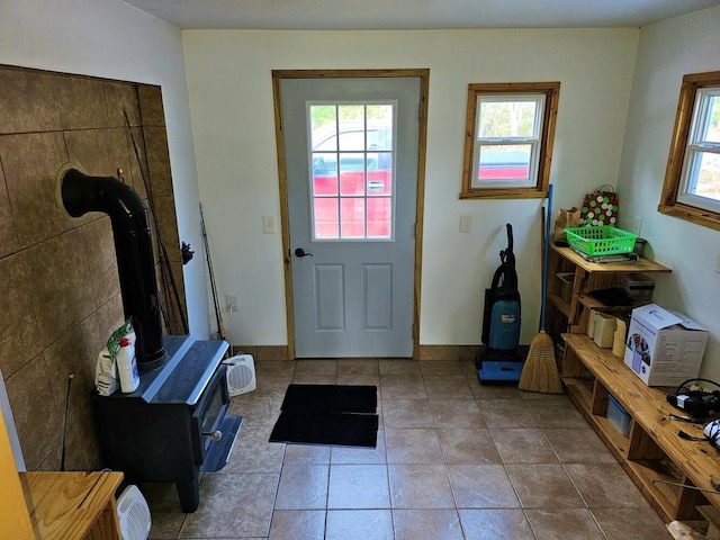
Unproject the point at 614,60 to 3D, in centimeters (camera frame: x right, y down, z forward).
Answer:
(165, -135, 311)

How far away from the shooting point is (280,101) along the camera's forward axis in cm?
320

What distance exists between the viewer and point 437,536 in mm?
2146

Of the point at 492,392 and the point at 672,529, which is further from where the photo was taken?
the point at 492,392

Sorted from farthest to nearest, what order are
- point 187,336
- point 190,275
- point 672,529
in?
point 190,275 → point 187,336 → point 672,529

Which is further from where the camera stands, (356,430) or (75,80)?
(356,430)

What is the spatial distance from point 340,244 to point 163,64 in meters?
1.57

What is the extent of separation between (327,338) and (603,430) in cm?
194

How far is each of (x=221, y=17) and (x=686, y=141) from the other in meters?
2.69

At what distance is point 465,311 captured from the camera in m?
3.64

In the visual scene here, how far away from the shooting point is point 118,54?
7.40ft

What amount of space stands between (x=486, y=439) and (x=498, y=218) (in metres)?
1.50

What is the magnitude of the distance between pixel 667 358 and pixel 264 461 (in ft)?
7.17

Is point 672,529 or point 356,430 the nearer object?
point 672,529

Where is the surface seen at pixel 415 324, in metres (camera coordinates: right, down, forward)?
(0.42, 0.41, 3.66)

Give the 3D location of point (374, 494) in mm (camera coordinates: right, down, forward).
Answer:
(70, 1117, 2396)

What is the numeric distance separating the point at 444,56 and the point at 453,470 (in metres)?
2.51

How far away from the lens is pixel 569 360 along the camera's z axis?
127 inches

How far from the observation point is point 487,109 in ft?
10.6

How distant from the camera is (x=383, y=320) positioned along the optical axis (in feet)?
12.1

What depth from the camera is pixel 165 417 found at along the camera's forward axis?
2.08 meters

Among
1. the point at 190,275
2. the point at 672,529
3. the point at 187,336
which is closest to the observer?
the point at 672,529

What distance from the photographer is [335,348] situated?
3.75 meters
